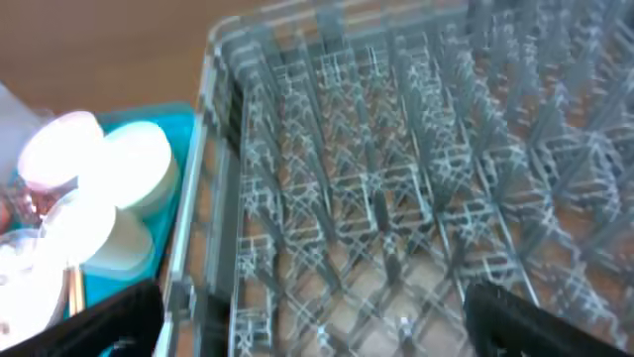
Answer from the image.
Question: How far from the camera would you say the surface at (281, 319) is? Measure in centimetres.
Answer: Roughly 29.6 cm.

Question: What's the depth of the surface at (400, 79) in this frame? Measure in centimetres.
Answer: Roughly 39.7 cm.

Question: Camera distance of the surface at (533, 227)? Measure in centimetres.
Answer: Roughly 27.6 cm.

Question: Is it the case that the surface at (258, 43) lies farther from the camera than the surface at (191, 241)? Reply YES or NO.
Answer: YES.

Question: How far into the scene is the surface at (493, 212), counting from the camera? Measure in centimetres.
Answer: Roughly 29.2 cm.

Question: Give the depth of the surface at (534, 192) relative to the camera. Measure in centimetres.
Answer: Roughly 29.0 cm.

